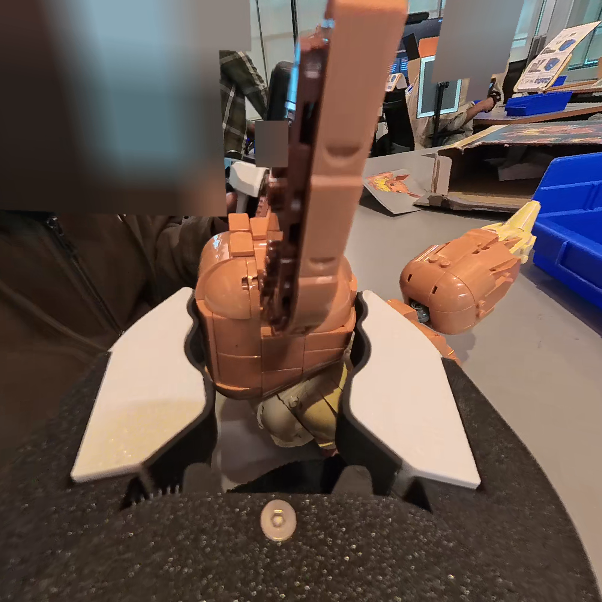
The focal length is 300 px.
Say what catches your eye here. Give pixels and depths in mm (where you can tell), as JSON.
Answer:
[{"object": "cardboard box", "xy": [503, 171], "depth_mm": 599}, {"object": "brown jacket", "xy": [16, 319], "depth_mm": 212}, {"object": "blue bin", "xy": [589, 230]}, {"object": "long brown ear", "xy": [340, 144], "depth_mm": 60}]

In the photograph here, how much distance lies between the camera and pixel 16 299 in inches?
8.36

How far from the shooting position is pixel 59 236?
247 millimetres

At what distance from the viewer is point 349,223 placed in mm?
72

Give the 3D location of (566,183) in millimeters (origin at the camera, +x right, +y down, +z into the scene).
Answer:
(252, -111, 314)

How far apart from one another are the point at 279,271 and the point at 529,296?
308 millimetres

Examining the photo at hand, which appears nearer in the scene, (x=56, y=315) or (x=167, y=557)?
(x=167, y=557)

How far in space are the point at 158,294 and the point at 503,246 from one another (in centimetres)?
36.5

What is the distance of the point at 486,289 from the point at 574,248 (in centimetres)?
16.3

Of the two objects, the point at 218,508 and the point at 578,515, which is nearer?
the point at 218,508

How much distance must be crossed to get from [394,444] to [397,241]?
397 mm

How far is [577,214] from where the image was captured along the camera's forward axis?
0.322 meters

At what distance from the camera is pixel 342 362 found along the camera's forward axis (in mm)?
131

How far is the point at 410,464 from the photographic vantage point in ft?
0.208

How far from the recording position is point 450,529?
0.176ft

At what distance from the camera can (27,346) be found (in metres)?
0.215

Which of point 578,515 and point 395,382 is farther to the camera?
point 578,515

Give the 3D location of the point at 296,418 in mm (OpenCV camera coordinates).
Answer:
(-3, 54, 135)
